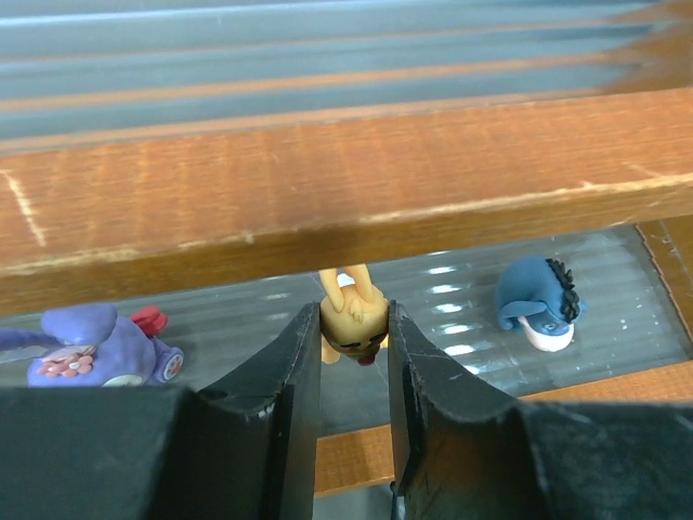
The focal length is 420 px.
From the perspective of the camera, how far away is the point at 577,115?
6.2cm

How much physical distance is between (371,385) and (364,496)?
0.046m

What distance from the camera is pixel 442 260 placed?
223 mm

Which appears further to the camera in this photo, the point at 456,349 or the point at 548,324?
the point at 456,349

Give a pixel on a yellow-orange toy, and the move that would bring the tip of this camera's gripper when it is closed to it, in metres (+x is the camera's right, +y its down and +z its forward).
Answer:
(351, 315), offset (-0.001, -0.002, -0.017)

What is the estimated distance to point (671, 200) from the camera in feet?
0.198

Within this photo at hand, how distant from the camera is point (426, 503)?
2.76 inches

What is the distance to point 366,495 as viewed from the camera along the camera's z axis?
0.590ft

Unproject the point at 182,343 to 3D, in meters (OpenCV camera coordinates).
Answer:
(-0.078, 0.038, 0.195)

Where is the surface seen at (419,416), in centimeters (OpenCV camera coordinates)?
(1.1, 2.5, 6.7)

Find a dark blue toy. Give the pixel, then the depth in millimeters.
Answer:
(539, 306), 166 millimeters

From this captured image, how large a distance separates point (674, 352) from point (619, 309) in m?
0.032

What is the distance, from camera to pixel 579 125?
0.061 metres

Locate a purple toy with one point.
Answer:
(94, 346)

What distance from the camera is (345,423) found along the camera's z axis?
0.611ft

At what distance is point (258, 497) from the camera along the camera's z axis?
0.200 ft

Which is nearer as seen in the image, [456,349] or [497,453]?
[497,453]

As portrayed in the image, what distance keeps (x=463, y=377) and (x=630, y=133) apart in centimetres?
5.1

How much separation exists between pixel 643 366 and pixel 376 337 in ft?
0.516

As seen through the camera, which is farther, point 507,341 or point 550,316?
point 507,341
